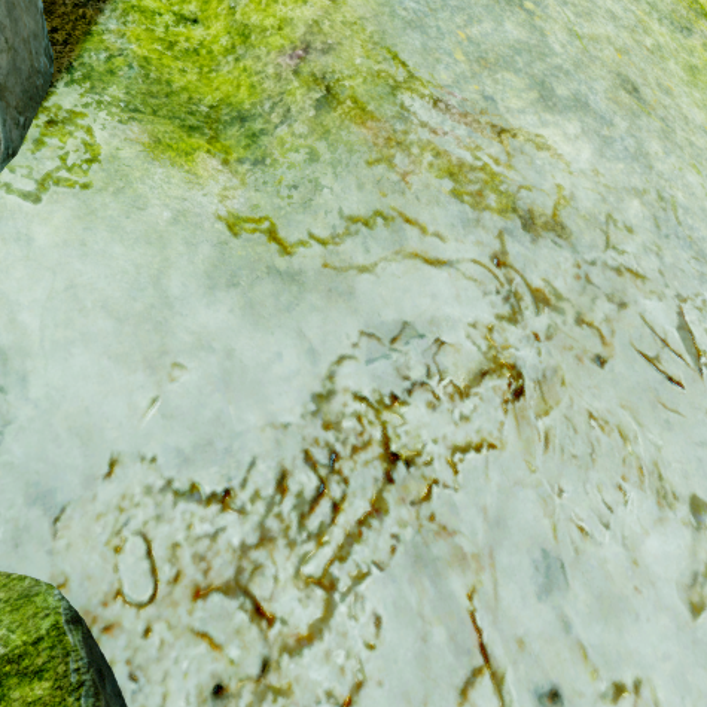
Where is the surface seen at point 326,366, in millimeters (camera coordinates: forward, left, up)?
(2097, 119, -54)

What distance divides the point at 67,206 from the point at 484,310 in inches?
75.8

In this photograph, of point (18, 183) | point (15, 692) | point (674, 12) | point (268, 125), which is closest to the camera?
point (15, 692)

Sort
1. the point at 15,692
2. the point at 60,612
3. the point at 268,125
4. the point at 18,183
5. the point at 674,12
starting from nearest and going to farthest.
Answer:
1. the point at 15,692
2. the point at 60,612
3. the point at 18,183
4. the point at 268,125
5. the point at 674,12

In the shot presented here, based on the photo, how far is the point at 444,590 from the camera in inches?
77.9

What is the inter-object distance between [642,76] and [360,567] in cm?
357

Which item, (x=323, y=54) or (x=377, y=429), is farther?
(x=323, y=54)

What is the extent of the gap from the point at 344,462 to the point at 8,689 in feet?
4.17

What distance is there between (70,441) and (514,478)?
1831 mm

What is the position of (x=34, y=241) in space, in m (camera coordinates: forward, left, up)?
(1.90, 1.31, 0.46)

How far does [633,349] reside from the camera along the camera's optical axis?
93.9 inches

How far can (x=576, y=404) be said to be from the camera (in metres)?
2.25

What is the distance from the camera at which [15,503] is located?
5.68 ft

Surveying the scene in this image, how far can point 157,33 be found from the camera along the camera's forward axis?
94.0 inches

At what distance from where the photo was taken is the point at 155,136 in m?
2.19

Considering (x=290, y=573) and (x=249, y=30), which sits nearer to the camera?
(x=290, y=573)

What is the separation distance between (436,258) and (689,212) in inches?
66.0

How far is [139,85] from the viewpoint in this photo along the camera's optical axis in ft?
7.38

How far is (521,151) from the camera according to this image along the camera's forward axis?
2586 mm

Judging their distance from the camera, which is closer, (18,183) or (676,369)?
(18,183)

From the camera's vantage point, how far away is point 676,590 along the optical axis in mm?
2139

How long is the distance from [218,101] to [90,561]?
214 centimetres

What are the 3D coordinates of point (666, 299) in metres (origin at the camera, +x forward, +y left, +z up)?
(2.50, -1.61, 0.28)
